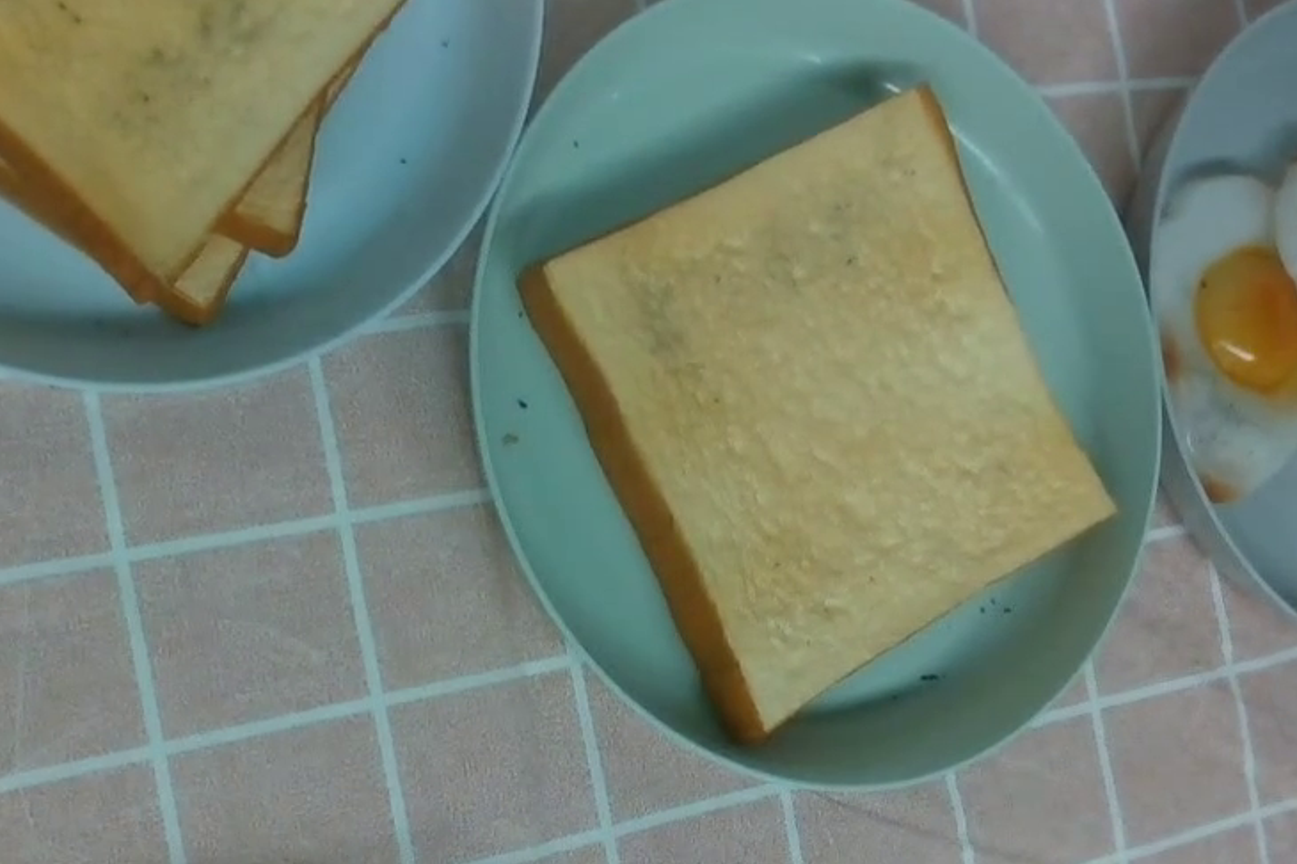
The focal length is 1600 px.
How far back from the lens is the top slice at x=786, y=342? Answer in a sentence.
Measured from the camera, the top slice at x=786, y=342 is 362mm away.
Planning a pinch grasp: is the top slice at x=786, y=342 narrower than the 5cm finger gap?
no
